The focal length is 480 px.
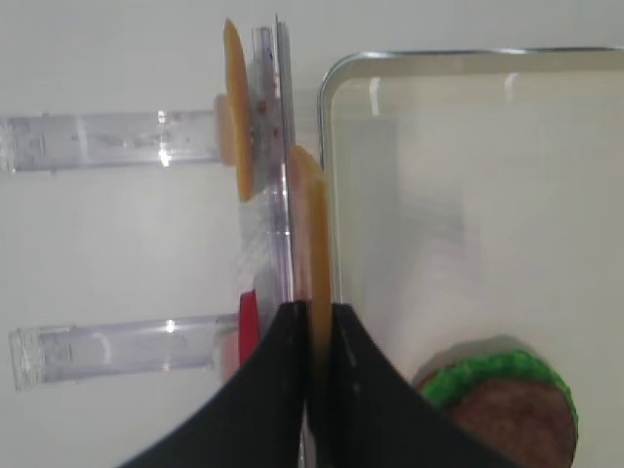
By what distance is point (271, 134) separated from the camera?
307 millimetres

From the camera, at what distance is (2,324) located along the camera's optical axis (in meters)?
0.308

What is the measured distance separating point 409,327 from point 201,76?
0.716ft

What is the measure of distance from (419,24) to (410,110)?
5.4cm

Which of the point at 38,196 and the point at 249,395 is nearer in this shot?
the point at 249,395

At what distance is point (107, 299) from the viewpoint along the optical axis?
1.027 feet

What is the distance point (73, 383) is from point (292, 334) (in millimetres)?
281

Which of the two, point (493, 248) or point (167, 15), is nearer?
point (167, 15)

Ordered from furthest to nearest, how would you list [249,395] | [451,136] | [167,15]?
[451,136]
[167,15]
[249,395]

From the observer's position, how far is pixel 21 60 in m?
0.293

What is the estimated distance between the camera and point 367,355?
0.294ft

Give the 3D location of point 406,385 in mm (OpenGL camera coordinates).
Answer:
(16, -29, -81)

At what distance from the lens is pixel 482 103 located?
32.4 cm

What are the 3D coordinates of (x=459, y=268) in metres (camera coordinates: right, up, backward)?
(0.102, -0.039, -0.333)

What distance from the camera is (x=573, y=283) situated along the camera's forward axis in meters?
0.341

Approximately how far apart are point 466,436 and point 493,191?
28.8 centimetres

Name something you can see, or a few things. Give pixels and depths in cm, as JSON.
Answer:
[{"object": "pale orange cheese slice", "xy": [312, 229], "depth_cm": 10.3}]

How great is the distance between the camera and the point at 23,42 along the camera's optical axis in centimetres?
29.2
